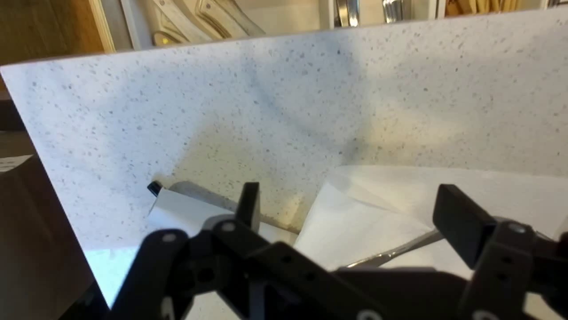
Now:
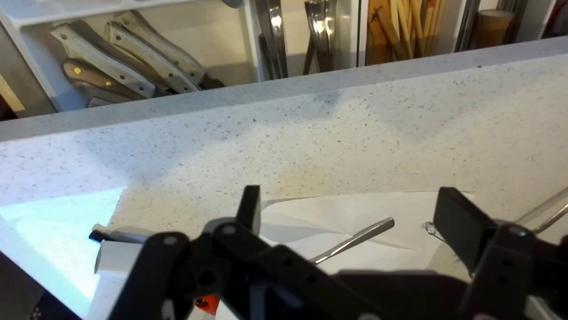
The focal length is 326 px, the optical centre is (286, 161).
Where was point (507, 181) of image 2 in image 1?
out of view
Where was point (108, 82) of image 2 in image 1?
hidden
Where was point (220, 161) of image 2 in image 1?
[296, 102]
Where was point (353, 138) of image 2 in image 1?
[442, 87]
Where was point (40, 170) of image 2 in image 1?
[121, 93]
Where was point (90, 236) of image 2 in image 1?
[149, 186]
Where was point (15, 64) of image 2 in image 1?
[117, 16]
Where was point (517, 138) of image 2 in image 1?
out of view
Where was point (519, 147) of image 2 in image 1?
out of view
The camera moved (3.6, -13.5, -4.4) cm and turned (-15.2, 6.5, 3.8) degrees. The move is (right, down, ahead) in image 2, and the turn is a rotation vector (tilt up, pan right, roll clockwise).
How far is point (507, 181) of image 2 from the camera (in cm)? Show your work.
Match in image 1: out of view, so can't triangulate
Estimated depth ≈ 42.4 cm
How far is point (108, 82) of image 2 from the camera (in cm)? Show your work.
Match in image 1: hidden, so can't triangulate
Estimated depth ≈ 39.8 cm
